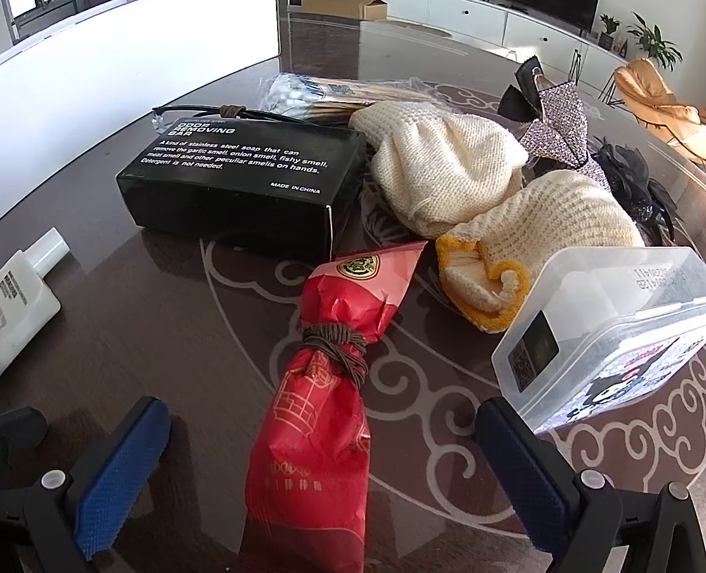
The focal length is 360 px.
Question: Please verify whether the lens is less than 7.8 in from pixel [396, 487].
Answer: yes

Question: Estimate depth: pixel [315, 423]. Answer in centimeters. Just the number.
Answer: 8.2

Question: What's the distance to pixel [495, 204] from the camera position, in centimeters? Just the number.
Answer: 12.5

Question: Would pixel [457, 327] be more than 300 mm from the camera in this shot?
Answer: no

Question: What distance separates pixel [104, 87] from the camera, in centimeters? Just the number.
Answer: 19.4

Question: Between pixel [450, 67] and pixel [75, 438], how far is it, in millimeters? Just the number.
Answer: 399

